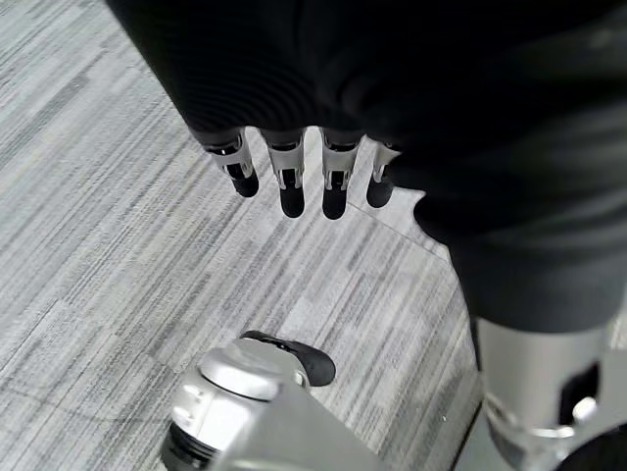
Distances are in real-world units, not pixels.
measured distance pixel (281, 340) to pixel (24, 110):
24.9 inches
pixel (24, 110) distance to camera:
22.0 inches
nearest to cam (pixel (70, 176)|pixel (302, 52)):
pixel (302, 52)
pixel (103, 161) depth from viewpoint:
21.7 inches
pixel (103, 161) → pixel (70, 176) length:
2.4 inches
range to pixel (372, 263):
22.1 inches
